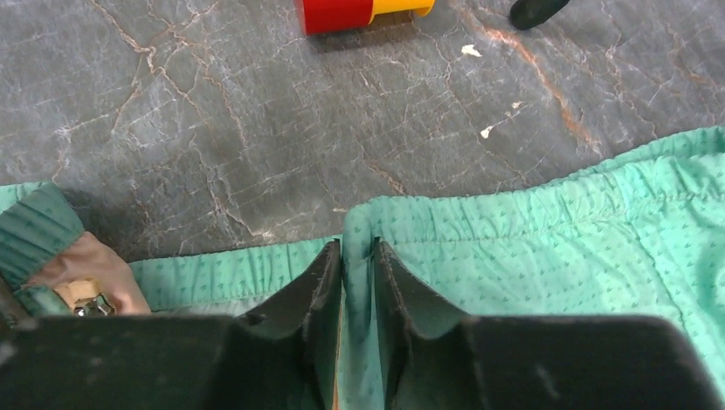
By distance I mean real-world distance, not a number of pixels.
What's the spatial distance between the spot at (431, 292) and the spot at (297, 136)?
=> About 4.4 in.
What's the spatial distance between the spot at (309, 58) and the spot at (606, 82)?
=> About 6.4 in.
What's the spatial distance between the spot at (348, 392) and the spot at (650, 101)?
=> About 8.7 in.
